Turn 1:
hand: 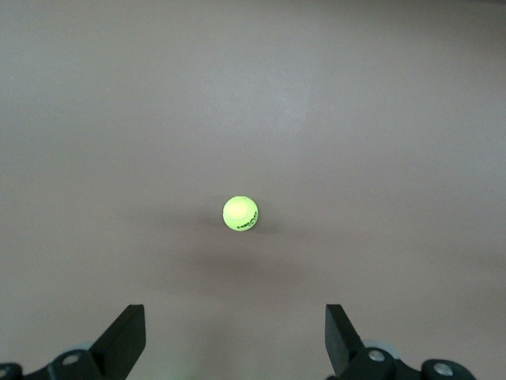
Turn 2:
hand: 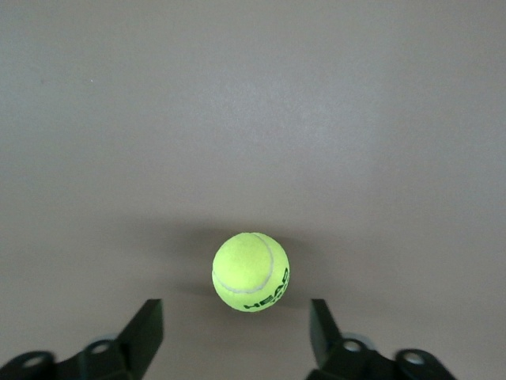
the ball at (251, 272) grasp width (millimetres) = 65
